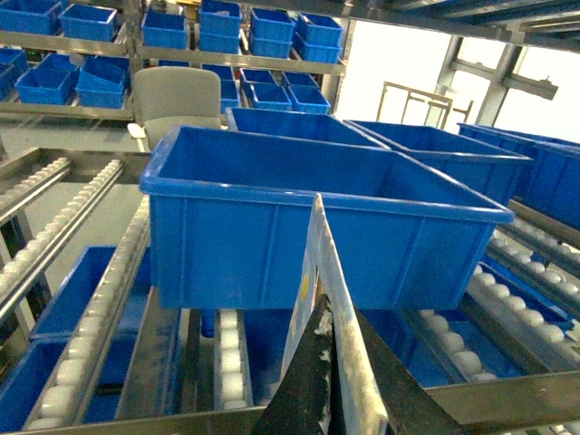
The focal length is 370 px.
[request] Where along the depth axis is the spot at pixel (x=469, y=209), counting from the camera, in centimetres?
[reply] 45.8
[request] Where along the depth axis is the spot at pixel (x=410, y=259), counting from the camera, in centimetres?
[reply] 48.7
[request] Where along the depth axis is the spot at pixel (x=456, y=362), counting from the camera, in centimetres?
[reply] 46.4
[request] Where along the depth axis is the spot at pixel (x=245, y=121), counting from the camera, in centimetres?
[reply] 110.5
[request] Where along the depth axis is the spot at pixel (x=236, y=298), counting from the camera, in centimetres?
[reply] 46.5
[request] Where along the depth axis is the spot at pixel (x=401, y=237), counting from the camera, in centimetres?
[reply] 46.8
